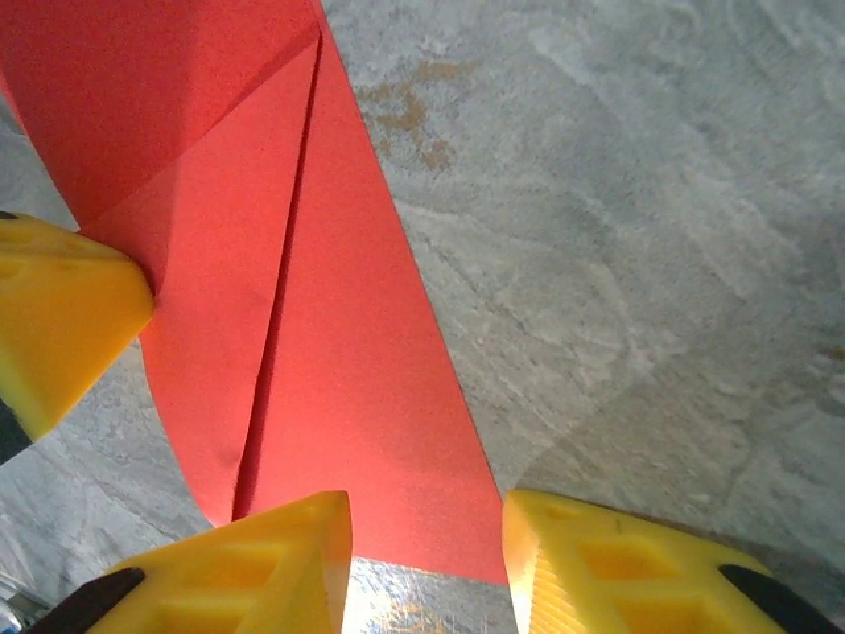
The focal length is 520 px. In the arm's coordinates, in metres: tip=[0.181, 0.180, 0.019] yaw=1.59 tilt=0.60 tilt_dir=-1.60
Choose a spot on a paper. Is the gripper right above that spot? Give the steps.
Paper: at (357, 395)
Going straight down, the gripper lands at: (450, 489)
Gap right in the picture ≈ -0.021 m
Gap up in the picture ≈ 0.014 m
Picture right, in the arm's axes = (cos(yaw), sin(yaw)) = (cos(1.59), sin(1.59)) = (-0.019, 1.000)
Picture up, in the arm's axes = (-sin(yaw), cos(yaw)) = (-1.000, -0.019)
Move = gap right · picture right + gap up · picture up = -0.021 · (-0.019, 1.000) + 0.014 · (-1.000, -0.019) = (-0.014, -0.021) m
New position = tip + move = (0.181, 0.180) + (-0.014, -0.021) = (0.167, 0.159) m
Length of the move = √((-0.014)² + (-0.021)²) = 0.025 m
Lined up (within 0.02 m)? 0.025 ≥ 0.02, so no
